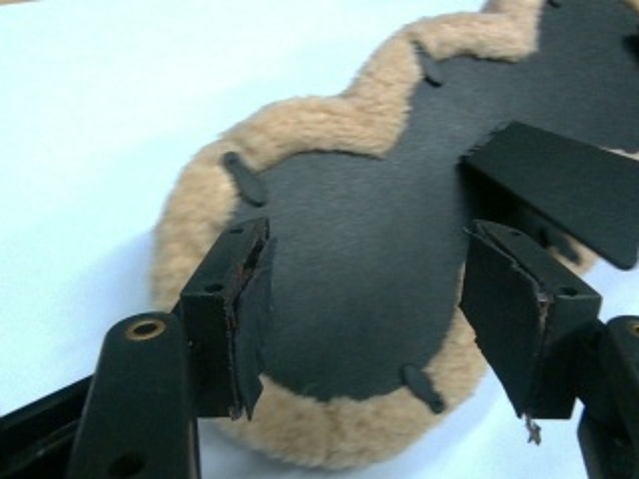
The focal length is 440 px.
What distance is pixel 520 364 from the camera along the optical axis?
0.081 metres

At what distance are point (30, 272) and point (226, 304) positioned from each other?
153 millimetres

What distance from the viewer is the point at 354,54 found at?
35.3cm

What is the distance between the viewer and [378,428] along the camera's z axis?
145 millimetres

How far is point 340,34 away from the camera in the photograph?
372 mm

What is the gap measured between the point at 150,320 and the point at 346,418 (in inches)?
3.64

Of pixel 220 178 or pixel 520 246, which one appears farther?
pixel 220 178

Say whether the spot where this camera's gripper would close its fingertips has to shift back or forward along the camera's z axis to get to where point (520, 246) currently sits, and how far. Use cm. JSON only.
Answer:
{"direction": "back", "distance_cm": 2.1}

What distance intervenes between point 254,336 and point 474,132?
128 mm

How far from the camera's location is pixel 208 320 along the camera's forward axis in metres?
0.074

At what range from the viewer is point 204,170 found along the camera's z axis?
5.70 inches

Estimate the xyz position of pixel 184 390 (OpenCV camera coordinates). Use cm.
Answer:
(-1.8, 2.0, 5.9)

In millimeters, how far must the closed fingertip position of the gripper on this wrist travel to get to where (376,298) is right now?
47

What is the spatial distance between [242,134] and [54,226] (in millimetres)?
112

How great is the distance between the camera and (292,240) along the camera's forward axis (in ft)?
0.486

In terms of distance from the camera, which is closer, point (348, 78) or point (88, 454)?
point (88, 454)

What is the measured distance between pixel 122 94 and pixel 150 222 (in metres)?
0.108

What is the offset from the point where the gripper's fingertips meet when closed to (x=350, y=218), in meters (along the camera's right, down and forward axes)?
(-0.001, -0.009, 0.042)

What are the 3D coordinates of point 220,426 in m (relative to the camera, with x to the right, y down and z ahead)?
(-0.036, 0.067, 0.157)

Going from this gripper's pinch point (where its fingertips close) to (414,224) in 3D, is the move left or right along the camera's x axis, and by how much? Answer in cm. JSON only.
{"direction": "right", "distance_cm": 2.3}

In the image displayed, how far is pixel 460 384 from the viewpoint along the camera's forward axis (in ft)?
0.511

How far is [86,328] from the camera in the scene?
17.3 centimetres

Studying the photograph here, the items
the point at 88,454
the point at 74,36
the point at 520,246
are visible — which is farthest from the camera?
the point at 74,36

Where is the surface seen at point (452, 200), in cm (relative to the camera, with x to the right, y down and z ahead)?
(5.1, -1.5, 16.6)

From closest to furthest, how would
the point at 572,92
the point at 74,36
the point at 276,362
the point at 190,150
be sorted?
the point at 276,362 < the point at 572,92 < the point at 190,150 < the point at 74,36

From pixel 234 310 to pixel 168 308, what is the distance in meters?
0.056

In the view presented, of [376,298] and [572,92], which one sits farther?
[572,92]
